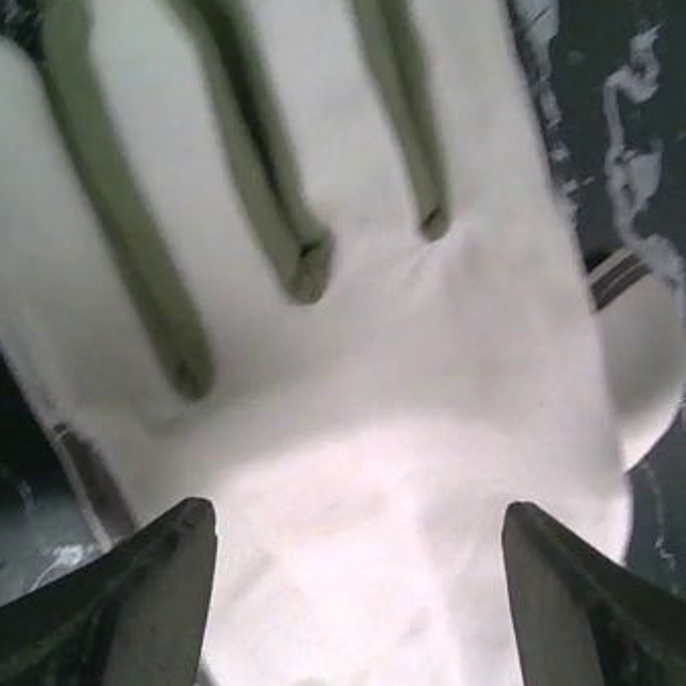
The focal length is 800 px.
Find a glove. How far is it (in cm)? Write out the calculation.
Pixel: (329, 335)
Opposite edges: (86, 502), (577, 254)
Size in pixels = sqrt((577 - 86)**2 + (502 - 254)**2) = 550 px
Real size ~ 13.1 cm
Distance from the camera = focal length * real size / size in pixels = 800 * 13.1 / 550 = 19.1 cm
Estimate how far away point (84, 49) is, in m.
0.167
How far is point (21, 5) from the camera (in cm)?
17.4
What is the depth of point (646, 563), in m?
0.278
